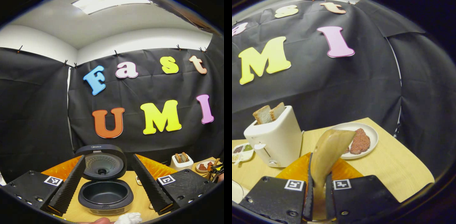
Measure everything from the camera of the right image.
Which is the far one, the point at [306, 74] or the glossy orange sheet located at [297, 169]?

point at [306, 74]

I want to know how far the point at [306, 74] is from the glossy orange sheet located at [297, 169]. Use inches. Number only.

20.3

Which is the closer of the two, the point at [269, 145] or the point at [331, 100]?

point at [269, 145]

please estimate depth for the point at [378, 117]
Use inches. Number only.

27.2

Please tell me the depth of the point at [258, 134] as seen from the camera. Use inches. Number only.

6.4

How far is the point at [331, 100] to the point at [258, 134], in inches? Number only.

17.0

The point at [270, 96] or the point at [365, 92]: which one is farther away from the camera?

point at [365, 92]

Kindly provide the distance between the point at [365, 92] and the point at [378, 117]. Use inches. Number only.

9.0

